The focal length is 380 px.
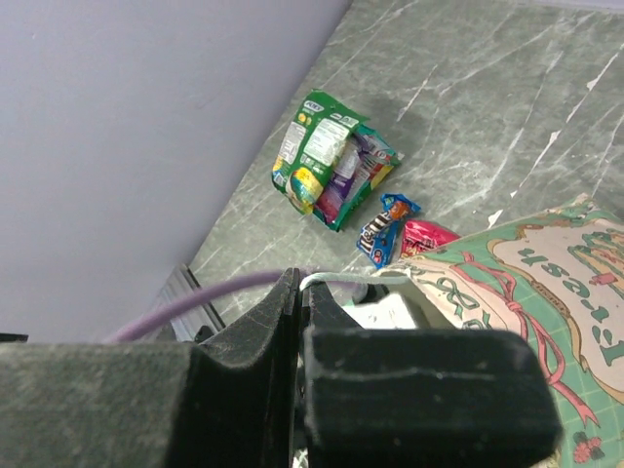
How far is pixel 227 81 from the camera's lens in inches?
29.21

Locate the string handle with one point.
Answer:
(341, 279)

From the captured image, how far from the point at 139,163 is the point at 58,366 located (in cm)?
77.0

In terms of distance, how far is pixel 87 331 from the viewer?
0.834m

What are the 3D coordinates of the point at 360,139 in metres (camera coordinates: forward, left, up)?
(0.542, -0.058, 0.129)

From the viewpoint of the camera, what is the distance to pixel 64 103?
0.605m

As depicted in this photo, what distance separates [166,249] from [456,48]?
68.9 cm

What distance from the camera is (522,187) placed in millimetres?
472

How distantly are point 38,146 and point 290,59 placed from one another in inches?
19.13

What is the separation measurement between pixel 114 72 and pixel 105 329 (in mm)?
555

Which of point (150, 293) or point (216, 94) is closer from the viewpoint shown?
point (216, 94)

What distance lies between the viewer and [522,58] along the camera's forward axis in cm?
51.9

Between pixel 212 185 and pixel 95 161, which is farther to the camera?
pixel 212 185

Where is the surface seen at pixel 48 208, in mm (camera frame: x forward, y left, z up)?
(664, 474, 41)

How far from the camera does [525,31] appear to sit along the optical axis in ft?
1.729

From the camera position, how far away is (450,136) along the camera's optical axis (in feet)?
1.812

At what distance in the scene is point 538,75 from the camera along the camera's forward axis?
49.8 centimetres

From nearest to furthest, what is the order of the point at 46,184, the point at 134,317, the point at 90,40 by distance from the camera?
1. the point at 90,40
2. the point at 46,184
3. the point at 134,317
